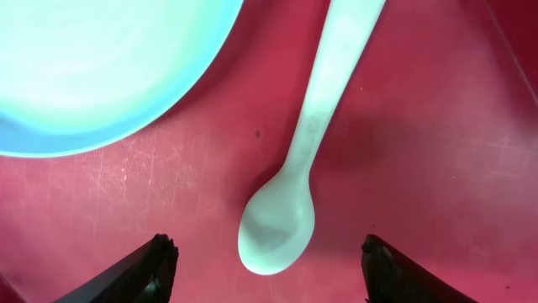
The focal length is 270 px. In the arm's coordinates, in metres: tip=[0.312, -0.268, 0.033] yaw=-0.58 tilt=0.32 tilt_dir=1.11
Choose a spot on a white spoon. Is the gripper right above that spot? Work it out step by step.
White spoon: at (277, 220)
Spot straight below the gripper: (269, 216)
Offset right in the picture ~ 0.004 m
Offset up in the picture ~ -0.001 m
Picture right, in the arm's axes = (cos(yaw), sin(yaw)) = (cos(-0.58), sin(-0.58)) = (0.836, -0.548)
Picture up, in the arm's axes = (-sin(yaw), cos(yaw)) = (0.548, 0.836)
Move = offset right * picture right + offset up * picture up = 0.004 * (0.836, -0.548) + (-0.001) * (0.548, 0.836) = (0.003, -0.003) m
Target = tip + move = (0.312, -0.268) + (0.003, -0.003) = (0.315, -0.271) m
Distance to move = sqrt(0.003**2 + (-0.003)**2) = 0.004 m
Lined up (within 0.02 m)? 0.004 < 0.02, so yes
